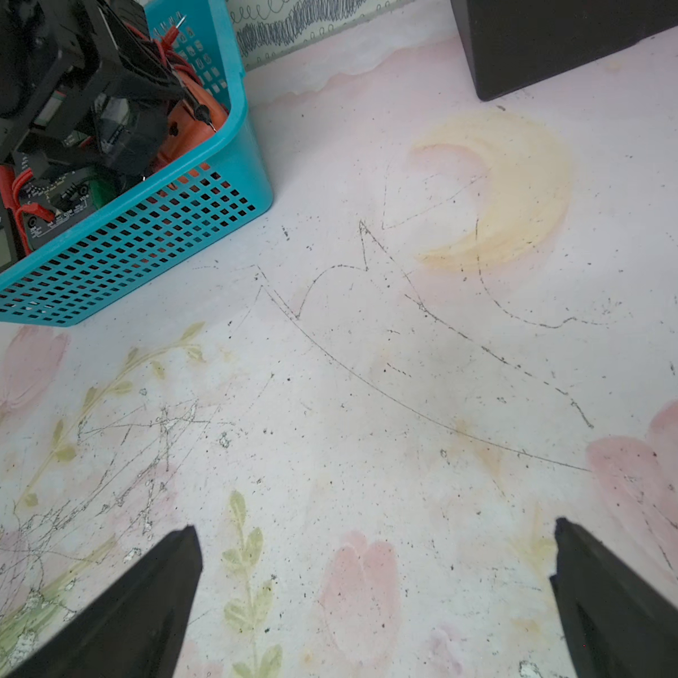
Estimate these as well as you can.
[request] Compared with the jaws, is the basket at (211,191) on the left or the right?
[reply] Left
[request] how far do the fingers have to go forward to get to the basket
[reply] 11.1 inches
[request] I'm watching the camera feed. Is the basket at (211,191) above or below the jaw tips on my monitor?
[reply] Above
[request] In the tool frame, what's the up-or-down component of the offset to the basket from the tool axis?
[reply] 1.6 inches up
